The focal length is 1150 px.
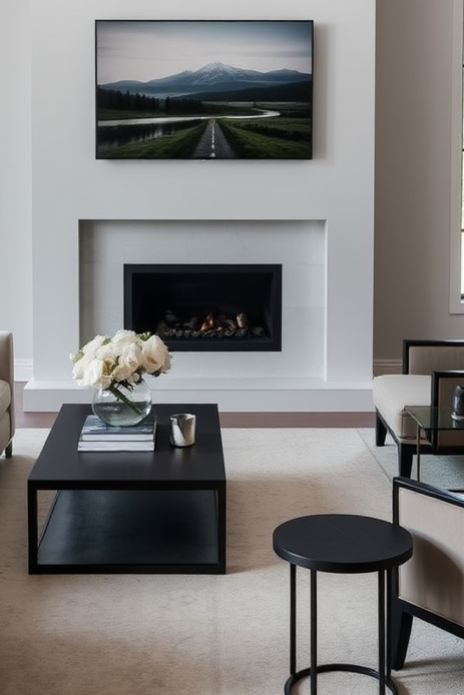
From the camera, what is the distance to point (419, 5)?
23.4ft

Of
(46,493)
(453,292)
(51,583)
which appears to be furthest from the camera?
(453,292)

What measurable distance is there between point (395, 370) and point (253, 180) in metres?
1.73

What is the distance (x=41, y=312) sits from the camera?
6.63 m

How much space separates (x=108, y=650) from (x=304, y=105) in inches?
142

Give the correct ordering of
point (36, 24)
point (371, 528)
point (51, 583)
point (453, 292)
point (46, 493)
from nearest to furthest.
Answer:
1. point (371, 528)
2. point (51, 583)
3. point (46, 493)
4. point (36, 24)
5. point (453, 292)

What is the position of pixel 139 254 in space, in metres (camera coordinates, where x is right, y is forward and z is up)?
(-0.54, 6.72, 0.54)

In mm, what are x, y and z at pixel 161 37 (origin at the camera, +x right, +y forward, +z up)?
(-391, 6290, 1731)

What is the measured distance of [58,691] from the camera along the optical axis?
3.49 m

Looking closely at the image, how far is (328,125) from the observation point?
6477 millimetres

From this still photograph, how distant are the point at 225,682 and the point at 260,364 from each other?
3.41 metres

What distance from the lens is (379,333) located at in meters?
7.52

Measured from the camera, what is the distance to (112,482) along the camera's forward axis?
424cm

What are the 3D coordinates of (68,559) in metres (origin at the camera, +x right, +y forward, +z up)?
(-0.61, 4.42, -0.78)

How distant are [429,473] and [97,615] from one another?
2141 millimetres

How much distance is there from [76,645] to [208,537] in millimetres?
1010

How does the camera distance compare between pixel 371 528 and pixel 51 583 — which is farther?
pixel 51 583

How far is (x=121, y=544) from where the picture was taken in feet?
15.0

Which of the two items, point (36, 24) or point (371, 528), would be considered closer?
point (371, 528)

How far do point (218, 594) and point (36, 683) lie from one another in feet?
2.75

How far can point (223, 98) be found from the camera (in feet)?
20.9

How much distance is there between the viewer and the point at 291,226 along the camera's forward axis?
22.1ft

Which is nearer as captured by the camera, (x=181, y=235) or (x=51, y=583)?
(x=51, y=583)
